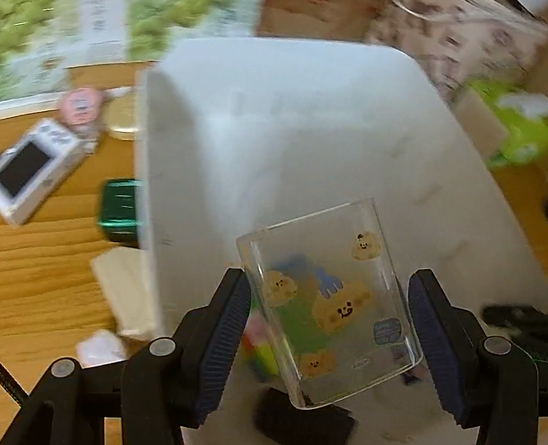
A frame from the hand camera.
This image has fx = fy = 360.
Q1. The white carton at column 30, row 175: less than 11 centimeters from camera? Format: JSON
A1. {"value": false}

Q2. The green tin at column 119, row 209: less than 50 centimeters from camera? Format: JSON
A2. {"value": true}

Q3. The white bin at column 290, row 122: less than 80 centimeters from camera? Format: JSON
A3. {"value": true}

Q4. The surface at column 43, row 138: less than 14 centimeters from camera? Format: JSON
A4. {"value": false}

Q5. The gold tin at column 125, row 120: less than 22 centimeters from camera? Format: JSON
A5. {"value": false}

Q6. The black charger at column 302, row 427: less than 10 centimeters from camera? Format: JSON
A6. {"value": false}

